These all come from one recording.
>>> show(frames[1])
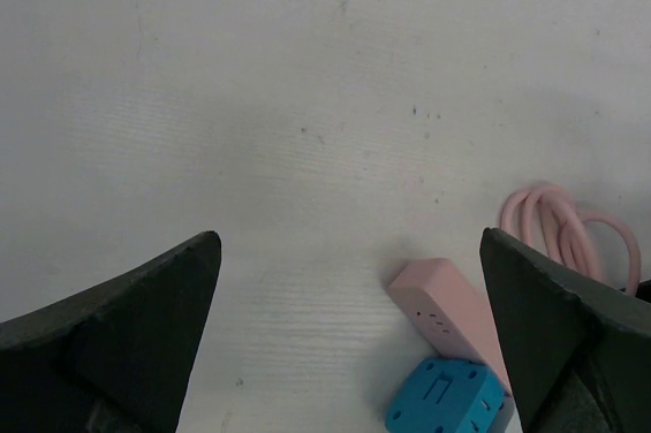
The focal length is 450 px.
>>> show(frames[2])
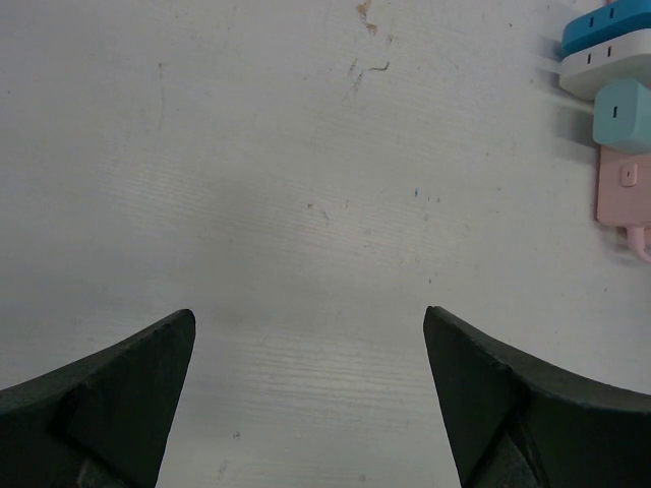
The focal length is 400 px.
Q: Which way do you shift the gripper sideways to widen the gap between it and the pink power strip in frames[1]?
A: left
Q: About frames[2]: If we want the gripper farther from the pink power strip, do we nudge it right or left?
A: left
